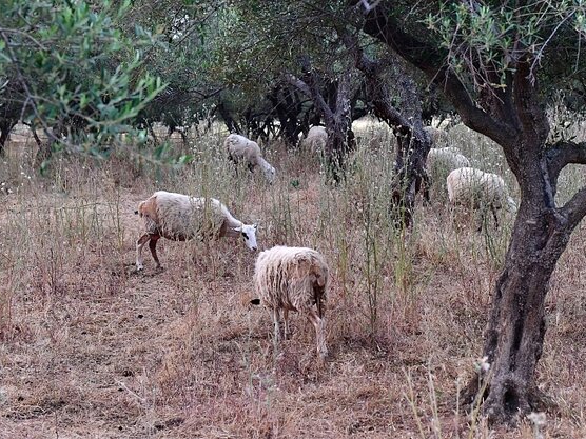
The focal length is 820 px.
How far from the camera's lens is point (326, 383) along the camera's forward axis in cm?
529

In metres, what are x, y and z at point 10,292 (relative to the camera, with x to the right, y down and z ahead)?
(-2.21, 0.57, 6.54)

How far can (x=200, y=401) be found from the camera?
16.4 ft

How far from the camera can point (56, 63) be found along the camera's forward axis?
2628 mm

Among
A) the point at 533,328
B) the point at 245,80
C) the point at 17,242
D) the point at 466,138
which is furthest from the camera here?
the point at 466,138

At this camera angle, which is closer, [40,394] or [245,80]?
[40,394]

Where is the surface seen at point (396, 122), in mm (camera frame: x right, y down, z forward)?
(1146, -1071, 8981)

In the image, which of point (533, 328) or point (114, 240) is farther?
point (114, 240)

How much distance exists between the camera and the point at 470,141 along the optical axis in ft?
39.4

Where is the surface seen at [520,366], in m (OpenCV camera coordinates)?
(1.28, 0.83, 4.54)

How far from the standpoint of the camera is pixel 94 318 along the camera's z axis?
6.84 m

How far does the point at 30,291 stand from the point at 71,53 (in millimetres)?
5021

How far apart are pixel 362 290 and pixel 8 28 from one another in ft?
14.6

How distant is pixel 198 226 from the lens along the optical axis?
8.20 m

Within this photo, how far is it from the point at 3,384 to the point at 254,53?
2.71 meters

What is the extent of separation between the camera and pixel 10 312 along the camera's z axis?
21.1 feet

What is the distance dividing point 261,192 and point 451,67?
6409 mm

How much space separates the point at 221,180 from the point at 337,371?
3.85 m

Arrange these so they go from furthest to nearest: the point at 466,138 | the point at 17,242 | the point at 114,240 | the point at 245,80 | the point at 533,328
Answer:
1. the point at 466,138
2. the point at 114,240
3. the point at 17,242
4. the point at 245,80
5. the point at 533,328

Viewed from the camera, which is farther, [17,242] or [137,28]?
[17,242]

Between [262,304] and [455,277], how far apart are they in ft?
6.91

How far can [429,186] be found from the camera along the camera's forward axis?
10294 millimetres

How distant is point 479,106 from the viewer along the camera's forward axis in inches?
201
